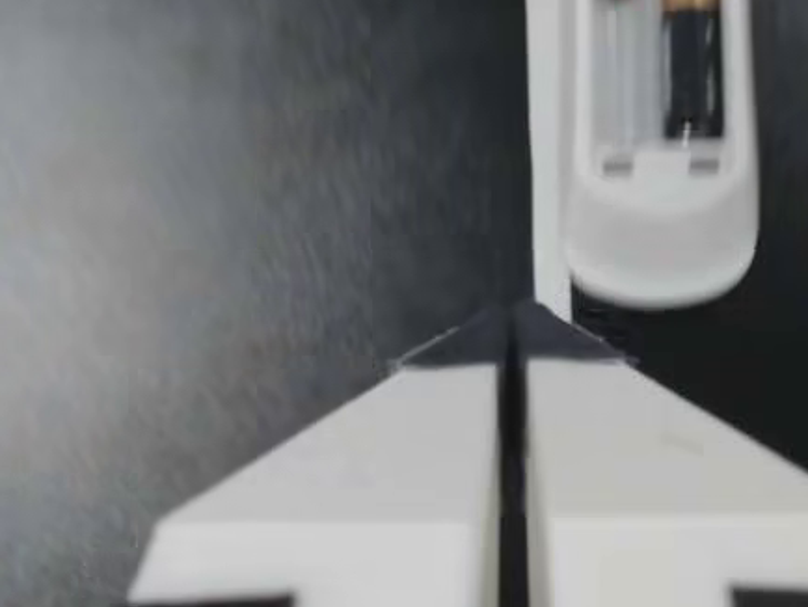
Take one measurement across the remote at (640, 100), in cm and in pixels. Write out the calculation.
True size ≈ 4.1 cm
Edges: (574, 100), (753, 100)
Apparent size = 753 - 574 = 179 px
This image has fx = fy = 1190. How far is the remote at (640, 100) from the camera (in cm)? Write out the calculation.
Distance from the camera = focal length * true size / apparent size = 1190 * 4.1 / 179 = 27.3 cm
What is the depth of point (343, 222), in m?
0.299
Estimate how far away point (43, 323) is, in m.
0.300
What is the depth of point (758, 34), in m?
0.298
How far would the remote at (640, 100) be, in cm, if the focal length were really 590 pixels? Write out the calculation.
Distance from the camera = focal length * true size / apparent size = 590 * 4.1 / 179 = 13.5 cm
